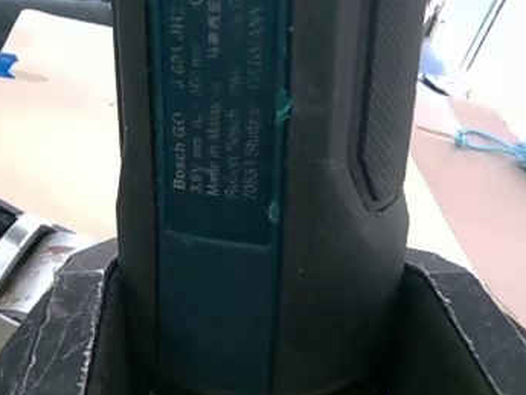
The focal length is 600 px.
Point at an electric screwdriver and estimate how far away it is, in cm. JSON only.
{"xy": [269, 19], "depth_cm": 5.9}
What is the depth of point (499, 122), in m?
0.694
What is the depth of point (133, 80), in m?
0.065
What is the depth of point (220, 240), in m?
0.067
